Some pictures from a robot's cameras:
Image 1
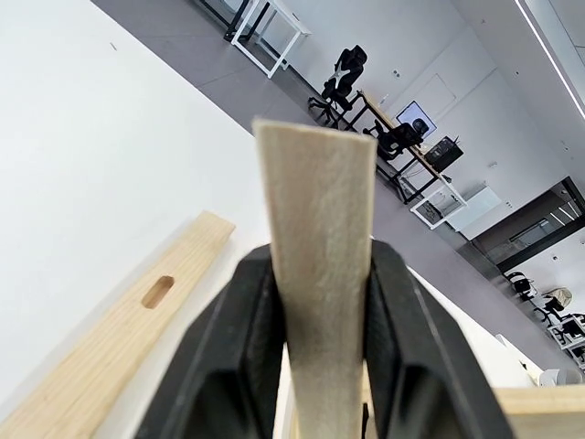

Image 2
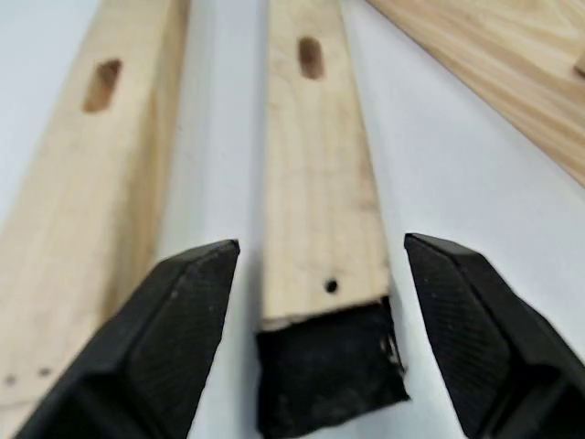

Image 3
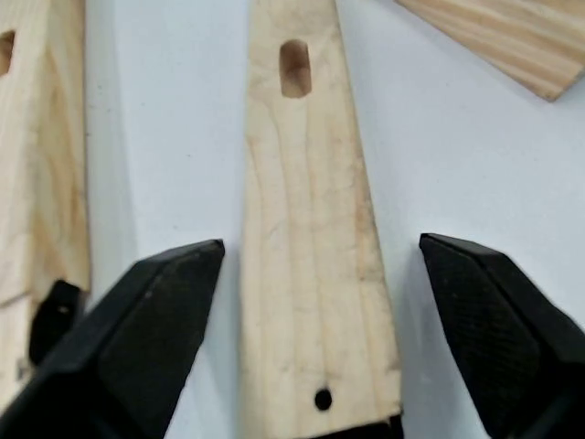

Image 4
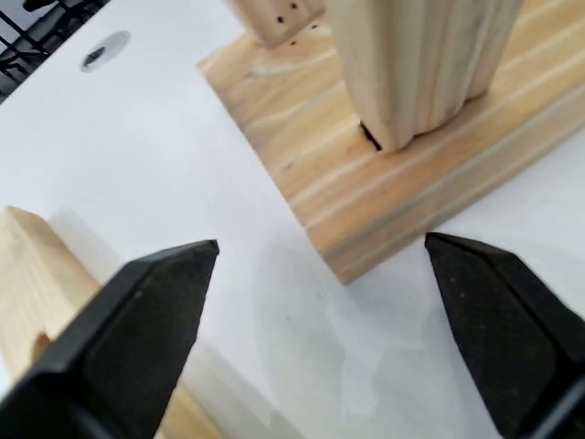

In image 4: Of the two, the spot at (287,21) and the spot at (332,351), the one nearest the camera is the spot at (332,351).
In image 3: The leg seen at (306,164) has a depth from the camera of 3.5 inches.
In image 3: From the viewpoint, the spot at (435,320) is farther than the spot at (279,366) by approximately 1.0 inches.
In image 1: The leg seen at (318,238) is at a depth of 2.5 inches.
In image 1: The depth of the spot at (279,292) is 2.7 inches.
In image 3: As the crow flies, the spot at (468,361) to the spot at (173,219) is 4.3 inches.
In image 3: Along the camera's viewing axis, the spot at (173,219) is 4.2 inches out.
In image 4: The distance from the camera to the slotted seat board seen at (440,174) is 3.6 inches.
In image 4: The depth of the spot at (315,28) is 6.0 inches.
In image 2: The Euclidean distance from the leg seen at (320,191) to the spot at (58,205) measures 3.5 inches.
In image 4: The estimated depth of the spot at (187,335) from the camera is 3.1 inches.
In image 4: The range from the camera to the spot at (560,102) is 3.7 inches.
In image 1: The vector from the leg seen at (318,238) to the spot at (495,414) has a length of 1.7 inches.
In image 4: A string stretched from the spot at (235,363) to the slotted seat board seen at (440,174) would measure 4.0 inches.
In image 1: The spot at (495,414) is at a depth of 1.8 inches.
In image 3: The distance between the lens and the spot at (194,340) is 3.2 inches.
